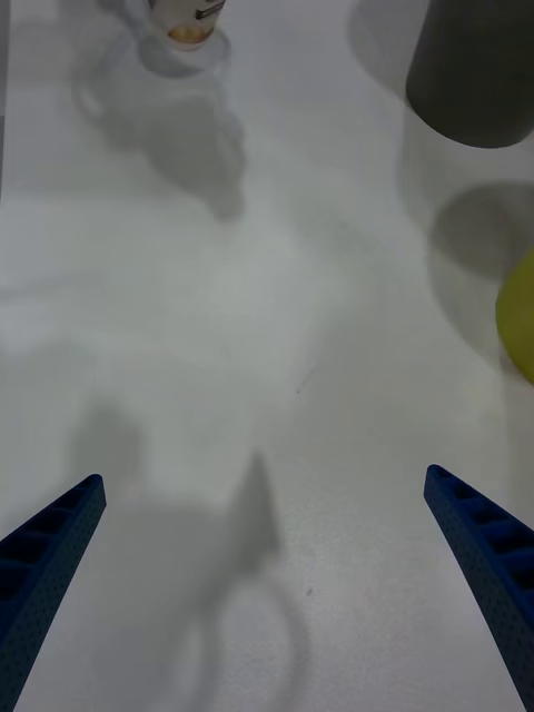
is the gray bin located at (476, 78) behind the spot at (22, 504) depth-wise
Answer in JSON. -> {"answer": true}
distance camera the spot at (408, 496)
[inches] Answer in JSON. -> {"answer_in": 12.9}
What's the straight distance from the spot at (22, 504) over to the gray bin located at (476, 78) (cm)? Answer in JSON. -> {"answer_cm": 54.3}
